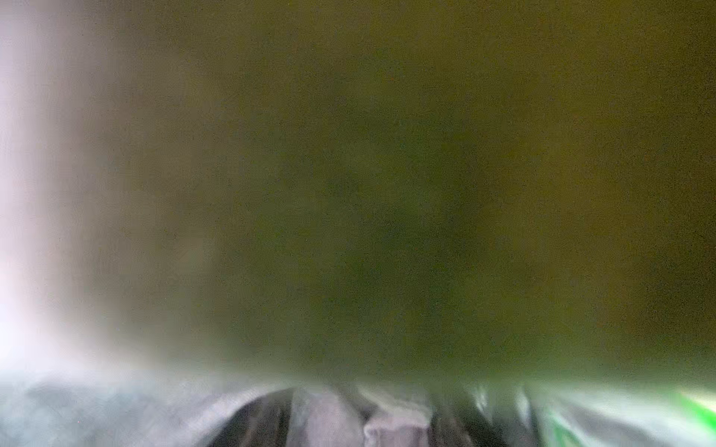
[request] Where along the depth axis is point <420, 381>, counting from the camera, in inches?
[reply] 4.0 in.
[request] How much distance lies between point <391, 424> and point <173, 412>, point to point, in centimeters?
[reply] 9.2 cm.
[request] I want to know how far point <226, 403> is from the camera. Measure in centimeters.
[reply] 10.6 cm.
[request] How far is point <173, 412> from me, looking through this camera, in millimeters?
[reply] 107 mm.
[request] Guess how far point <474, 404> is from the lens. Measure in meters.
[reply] 0.102 m.
